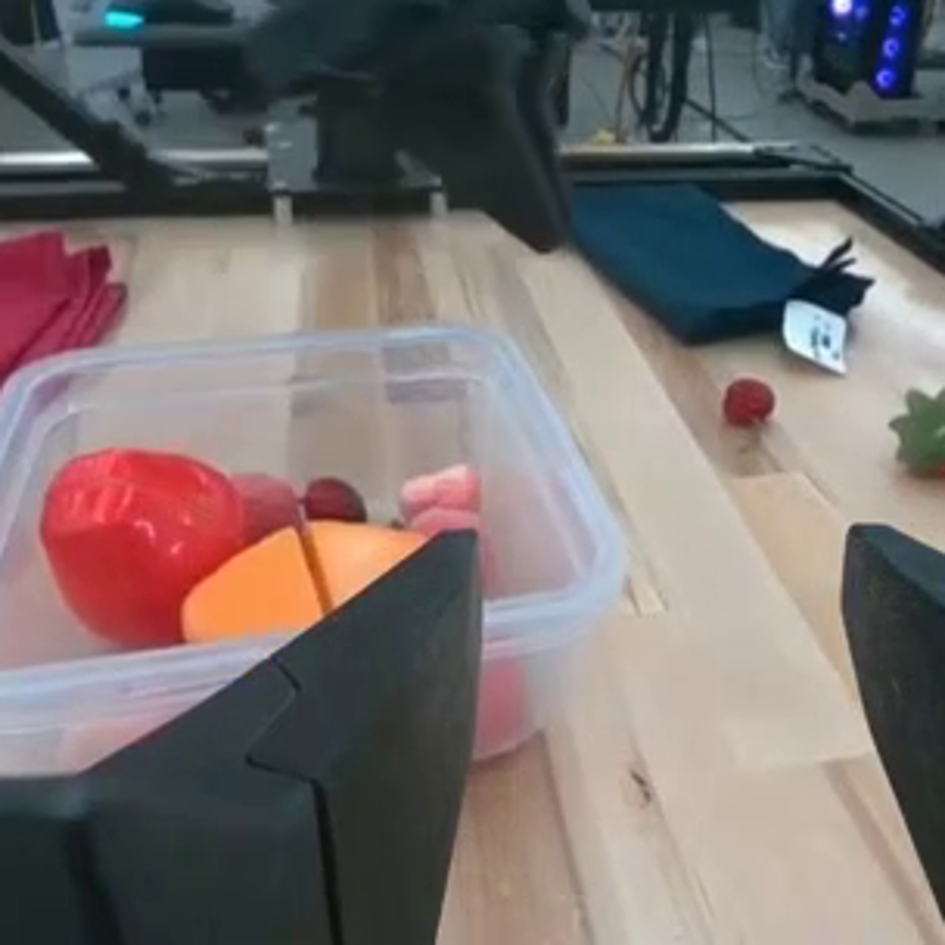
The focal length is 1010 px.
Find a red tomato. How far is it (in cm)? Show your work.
Position in the image: (141, 511)
Edge pixels: (45, 550), (237, 550)
Size in pixels = 237 − 45 = 192 px
True size ≈ 5.3 cm
Distance = focal length × true size ÷ size in pixels = 1010 × 5.3 ÷ 192 = 27.9 cm
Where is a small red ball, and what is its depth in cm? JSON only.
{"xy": [747, 396], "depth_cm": 45.9}
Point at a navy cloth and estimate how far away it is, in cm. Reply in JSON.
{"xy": [666, 244], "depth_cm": 62.6}
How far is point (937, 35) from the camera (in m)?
4.515
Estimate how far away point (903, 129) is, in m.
4.249
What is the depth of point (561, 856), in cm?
25.8
